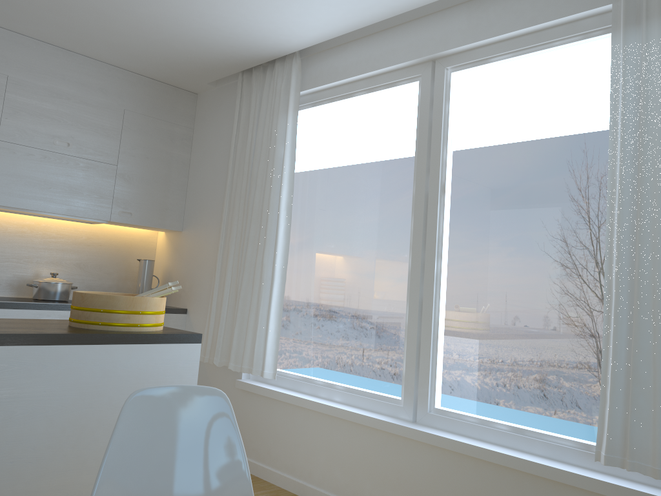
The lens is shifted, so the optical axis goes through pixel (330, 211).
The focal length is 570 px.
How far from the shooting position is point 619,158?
224 centimetres

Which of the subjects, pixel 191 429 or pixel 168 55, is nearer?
pixel 191 429

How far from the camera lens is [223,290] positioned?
12.8ft

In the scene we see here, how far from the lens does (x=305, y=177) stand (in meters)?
3.79

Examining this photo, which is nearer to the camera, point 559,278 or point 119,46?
point 559,278

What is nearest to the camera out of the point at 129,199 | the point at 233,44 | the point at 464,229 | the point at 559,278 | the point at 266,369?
the point at 559,278

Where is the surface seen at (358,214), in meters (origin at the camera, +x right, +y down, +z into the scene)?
(0.17, 0.01, 3.40)

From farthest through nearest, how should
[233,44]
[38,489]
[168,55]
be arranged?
[168,55]
[233,44]
[38,489]

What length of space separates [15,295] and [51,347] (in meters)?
2.46

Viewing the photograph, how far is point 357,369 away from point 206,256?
1.62 m

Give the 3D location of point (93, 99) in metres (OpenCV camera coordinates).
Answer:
(-1.72, -0.82, 4.13)

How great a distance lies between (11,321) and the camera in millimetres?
2309

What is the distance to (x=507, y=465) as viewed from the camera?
2.40m

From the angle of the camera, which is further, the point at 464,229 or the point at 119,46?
the point at 119,46

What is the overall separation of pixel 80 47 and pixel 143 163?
93 centimetres

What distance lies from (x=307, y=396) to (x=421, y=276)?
1029 millimetres

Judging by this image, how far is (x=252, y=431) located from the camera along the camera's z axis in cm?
364

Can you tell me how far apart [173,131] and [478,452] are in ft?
10.8

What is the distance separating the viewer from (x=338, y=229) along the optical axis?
350 centimetres

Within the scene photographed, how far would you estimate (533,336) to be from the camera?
2546 millimetres

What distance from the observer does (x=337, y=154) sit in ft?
11.8

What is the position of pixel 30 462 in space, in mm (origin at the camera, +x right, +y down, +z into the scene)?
(-1003, 837, 1907)

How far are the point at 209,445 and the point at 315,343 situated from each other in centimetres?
206
